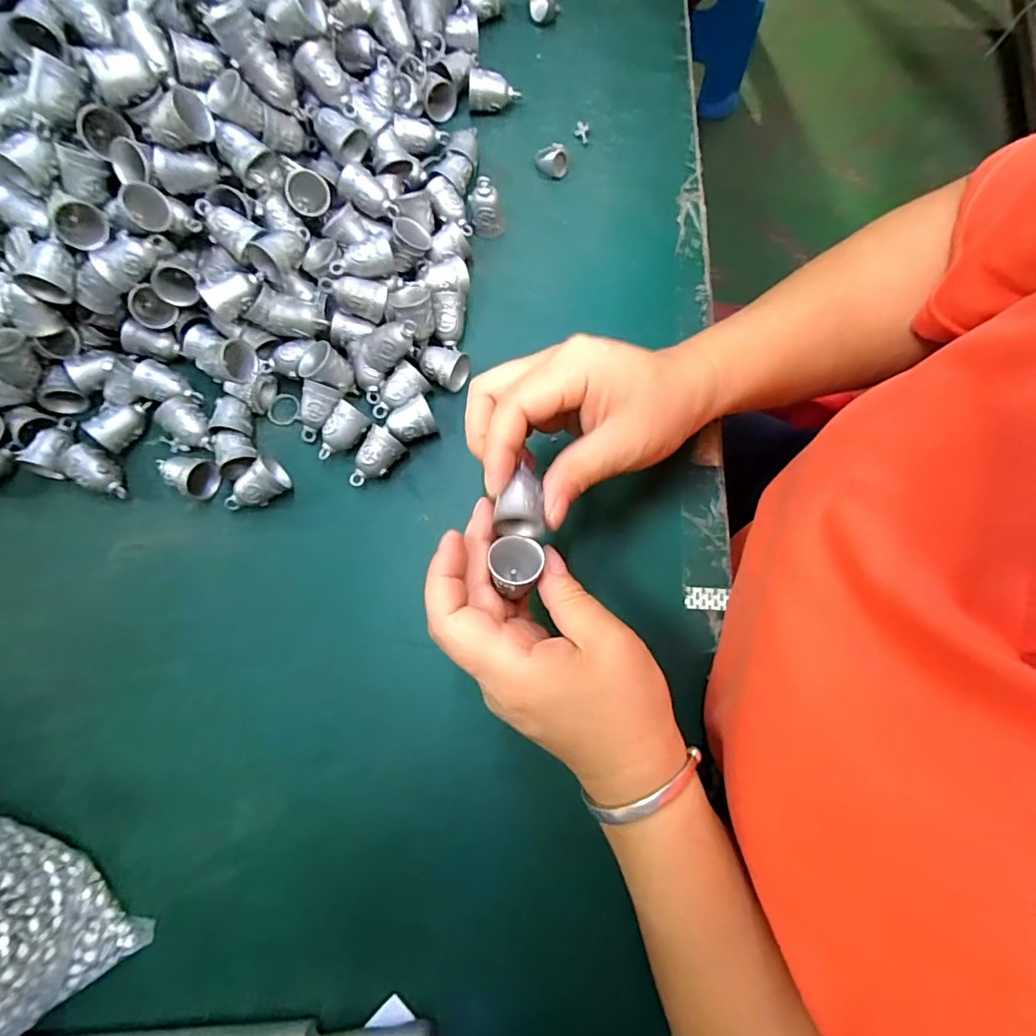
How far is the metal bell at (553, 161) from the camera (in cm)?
37.2
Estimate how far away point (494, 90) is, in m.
0.37
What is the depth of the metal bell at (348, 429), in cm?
32.4
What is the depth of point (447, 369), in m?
0.32
